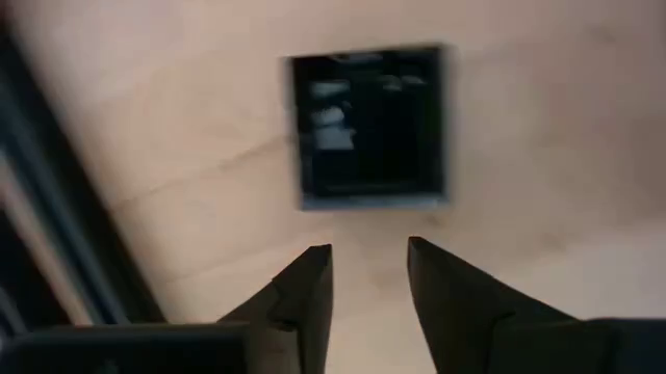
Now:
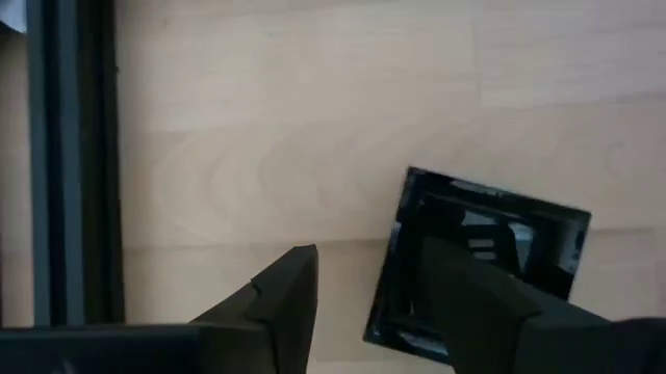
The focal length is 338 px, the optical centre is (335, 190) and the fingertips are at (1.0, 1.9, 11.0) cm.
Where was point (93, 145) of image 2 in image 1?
[46, 132]
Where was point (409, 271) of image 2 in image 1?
[317, 148]
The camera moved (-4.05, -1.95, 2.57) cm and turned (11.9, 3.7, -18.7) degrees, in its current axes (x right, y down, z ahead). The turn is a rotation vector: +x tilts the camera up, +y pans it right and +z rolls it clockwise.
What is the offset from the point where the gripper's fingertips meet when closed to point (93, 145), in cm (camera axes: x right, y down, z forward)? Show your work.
In image 1: (46, 132)
Lens distortion: small
With the camera's turn undone = (46, 132) rotated by (-11.9, -3.7, 18.7) degrees = (44, 106)
Disparity in x = 44 - 93 = -49 px
Pixels from centre = 44 - 335 = -291 px
Depth = (focal length × move right - pixels from centre × move ahead) / disparity = (338 × (-4.05) - (-291) × 2.57) / (-49) = (-1368.9 - (-747.87)) / (-49) = -621.03 / (-49) = 12.7 cm
Right of the camera = (x - centre x) × depth / focal length = (93 - 335) × 12.7 / 338 = -9.1 cm
Down from the camera = (y - centre y) × depth / focal length = (145 - 190) × 12.7 / 338 = -1.7 cm
Offset = (right, down, depth) - fingertips = (-9.1, -1.7, 12.7) - (1.0, 1.9, 11.0) = (-10.1, -3.6, 1.7) cm
Between the fingers? no
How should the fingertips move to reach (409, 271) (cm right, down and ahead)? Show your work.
In image 1: (317, 148)
Lens distortion: small
With the camera's turn undone = (317, 148) rotated by (-11.9, -3.7, 18.7) degrees = (299, 210)
Disparity in x = 299 - 409 = -110 px
Pixels from centre = 299 - 335 = -36 px
Depth = (focal length × move right - pixels from centre × move ahead) / disparity = (338 × (-4.05) - (-36) × 2.57) / (-110) = (-1368.9 - (-92.52)) / (-110) = -1276.38 / (-110) = 11.6 cm
Right of the camera = (x - centre x) × depth / focal length = (409 - 335) × 11.6 / 338 = 2.5 cm
Down from the camera = (y - centre y) × depth / focal length = (271 - 190) × 11.6 / 338 = 2.8 cm
Offset = (right, down, depth) - fingertips = (2.5, 2.8, 11.6) - (1.0, 1.9, 11.0) = (1.5, 0.9, 0.6) cm
Between the fingers? maybe
